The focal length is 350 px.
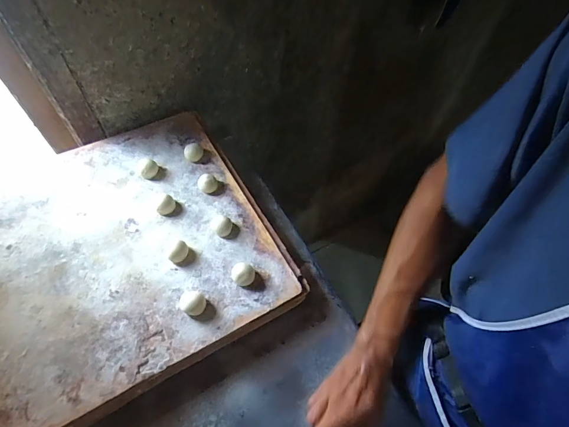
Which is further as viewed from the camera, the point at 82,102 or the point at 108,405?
the point at 82,102

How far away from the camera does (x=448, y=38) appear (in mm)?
1024

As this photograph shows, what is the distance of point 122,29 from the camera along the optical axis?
0.560 meters

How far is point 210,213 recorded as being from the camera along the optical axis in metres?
0.565

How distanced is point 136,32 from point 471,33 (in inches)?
36.43

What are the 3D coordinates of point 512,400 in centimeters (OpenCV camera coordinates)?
(20.0, 16.4, 30.5)

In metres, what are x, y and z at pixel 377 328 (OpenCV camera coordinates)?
(0.122, 0.152, 0.457)

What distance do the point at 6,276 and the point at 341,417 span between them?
19.49 inches

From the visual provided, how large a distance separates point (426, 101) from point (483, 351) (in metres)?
1.098

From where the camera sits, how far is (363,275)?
4.851ft

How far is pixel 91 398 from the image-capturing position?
418 millimetres

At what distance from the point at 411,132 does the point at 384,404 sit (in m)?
1.092

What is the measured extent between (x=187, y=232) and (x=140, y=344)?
0.173 meters

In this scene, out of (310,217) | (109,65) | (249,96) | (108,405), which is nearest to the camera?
(108,405)

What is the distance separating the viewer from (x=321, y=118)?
104.0cm

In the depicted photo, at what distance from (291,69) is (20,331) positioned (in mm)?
722

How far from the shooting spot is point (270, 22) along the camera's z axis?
694 mm

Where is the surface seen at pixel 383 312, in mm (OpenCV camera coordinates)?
(129, 130, 455)

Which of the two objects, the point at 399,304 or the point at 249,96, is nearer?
the point at 399,304

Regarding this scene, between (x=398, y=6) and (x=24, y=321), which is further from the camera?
(x=398, y=6)

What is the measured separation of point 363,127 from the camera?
47.82 inches

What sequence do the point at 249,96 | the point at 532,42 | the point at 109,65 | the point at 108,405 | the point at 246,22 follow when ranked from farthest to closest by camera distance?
1. the point at 532,42
2. the point at 249,96
3. the point at 246,22
4. the point at 109,65
5. the point at 108,405

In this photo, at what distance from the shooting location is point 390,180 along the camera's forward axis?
4.831 feet
